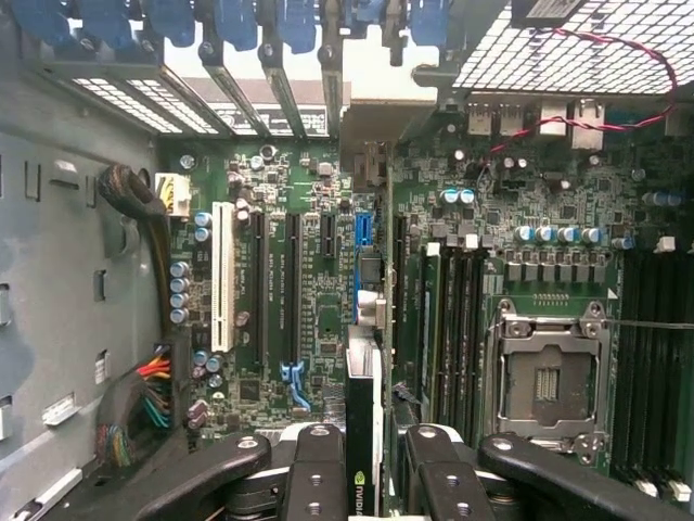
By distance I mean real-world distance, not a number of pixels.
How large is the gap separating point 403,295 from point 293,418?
101mm

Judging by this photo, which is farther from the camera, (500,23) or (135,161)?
(135,161)

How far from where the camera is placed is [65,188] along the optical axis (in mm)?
171

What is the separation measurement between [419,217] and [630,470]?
20.4cm

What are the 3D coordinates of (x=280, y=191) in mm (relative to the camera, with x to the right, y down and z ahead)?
(-39, -44, 254)

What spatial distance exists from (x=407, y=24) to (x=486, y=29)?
29mm

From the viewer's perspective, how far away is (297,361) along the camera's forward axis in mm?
257

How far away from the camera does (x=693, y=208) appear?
255mm

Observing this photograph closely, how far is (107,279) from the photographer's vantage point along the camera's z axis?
20.3cm

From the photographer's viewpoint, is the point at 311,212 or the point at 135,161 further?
the point at 311,212

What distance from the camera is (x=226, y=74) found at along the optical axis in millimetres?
153

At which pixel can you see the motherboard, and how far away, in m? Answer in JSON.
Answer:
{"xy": [309, 174], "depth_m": 0.254}

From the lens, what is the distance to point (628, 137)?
0.25 m

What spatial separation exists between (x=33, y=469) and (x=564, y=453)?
275 mm

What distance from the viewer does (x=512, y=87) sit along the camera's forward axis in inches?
8.34

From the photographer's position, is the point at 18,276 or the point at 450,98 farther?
the point at 450,98

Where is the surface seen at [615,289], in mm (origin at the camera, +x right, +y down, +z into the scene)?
(165, 14, 259)

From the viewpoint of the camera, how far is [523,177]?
0.833 feet

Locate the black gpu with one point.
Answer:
(364, 424)
